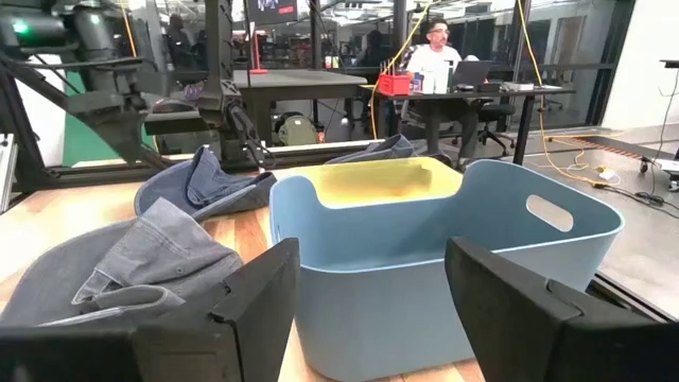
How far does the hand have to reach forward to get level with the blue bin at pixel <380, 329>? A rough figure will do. ~9 centimetres.
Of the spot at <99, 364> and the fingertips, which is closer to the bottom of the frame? The spot at <99, 364> is nearer the bottom of the frame than the fingertips.
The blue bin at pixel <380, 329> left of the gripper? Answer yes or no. No.
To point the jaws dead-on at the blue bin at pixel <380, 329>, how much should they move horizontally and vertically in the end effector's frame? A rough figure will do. Right by 1 centimetre and down by 11 centimetres.
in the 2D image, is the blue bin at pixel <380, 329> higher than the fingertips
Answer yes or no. No.
